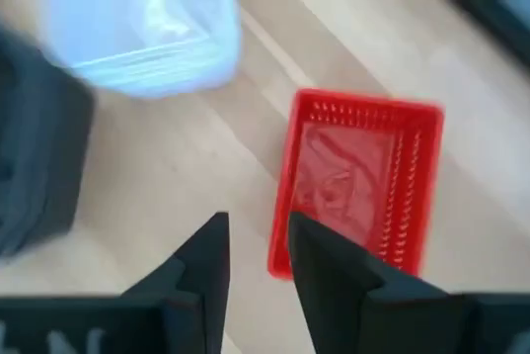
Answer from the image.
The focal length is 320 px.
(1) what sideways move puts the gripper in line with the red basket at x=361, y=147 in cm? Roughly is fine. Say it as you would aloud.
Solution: Twelve centimetres right.
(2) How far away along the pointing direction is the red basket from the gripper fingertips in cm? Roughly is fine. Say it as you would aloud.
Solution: Twenty centimetres.
